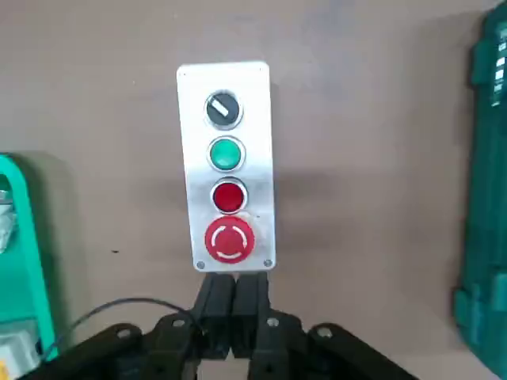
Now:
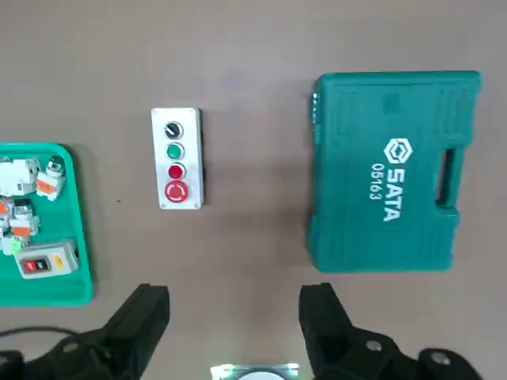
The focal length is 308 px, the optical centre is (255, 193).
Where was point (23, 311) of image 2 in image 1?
out of view
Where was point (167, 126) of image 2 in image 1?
[211, 101]
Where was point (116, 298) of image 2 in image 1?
out of view
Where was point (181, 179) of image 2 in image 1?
[239, 213]
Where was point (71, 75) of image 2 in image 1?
[21, 21]
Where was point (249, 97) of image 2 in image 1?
[357, 53]
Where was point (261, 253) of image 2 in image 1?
[367, 337]
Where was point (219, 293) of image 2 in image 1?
out of view
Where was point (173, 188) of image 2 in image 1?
[223, 233]
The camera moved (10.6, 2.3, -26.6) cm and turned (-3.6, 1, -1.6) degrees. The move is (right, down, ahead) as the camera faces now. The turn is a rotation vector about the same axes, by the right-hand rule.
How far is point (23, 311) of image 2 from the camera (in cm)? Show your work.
Same point in image 1: out of view, so can't triangulate
Depth by eye: about 66.7 cm
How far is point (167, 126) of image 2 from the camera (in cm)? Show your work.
Same point in image 1: (211, 101)
Lens distortion: small
Corrected for the turn = (211, 101) rotated by (3.6, -1, 1.6) degrees = (207, 78)
Parallax in y = 78 - 126 = -48 px
Pixels from centre = 78 - 193 = -115 px
Depth = (focal length * move down - pixels from centre * move ahead) / parallax = (308 * 2.3 - (-115) * (-26.6)) / (-48) = (708.4 - 3059) / (-48) = -2350.6 / (-48) = 49.0 cm
